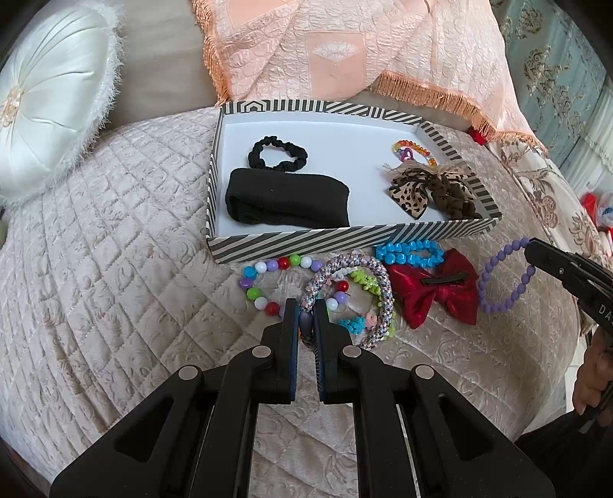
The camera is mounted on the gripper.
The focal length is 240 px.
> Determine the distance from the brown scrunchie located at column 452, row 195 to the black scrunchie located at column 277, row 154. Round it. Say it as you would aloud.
Twenty-two centimetres
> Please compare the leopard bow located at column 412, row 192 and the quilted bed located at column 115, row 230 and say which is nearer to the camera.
The quilted bed
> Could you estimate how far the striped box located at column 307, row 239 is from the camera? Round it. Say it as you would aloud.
Seventeen centimetres
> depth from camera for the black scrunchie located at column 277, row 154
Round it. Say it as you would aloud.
Twenty-six centimetres
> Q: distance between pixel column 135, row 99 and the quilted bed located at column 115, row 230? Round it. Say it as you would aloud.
Thirty-three centimetres
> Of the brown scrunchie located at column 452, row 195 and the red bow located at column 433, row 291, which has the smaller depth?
The red bow
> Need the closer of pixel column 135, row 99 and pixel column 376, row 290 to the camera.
Pixel column 376, row 290
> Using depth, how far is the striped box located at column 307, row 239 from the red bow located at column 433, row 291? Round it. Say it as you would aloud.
Eleven centimetres
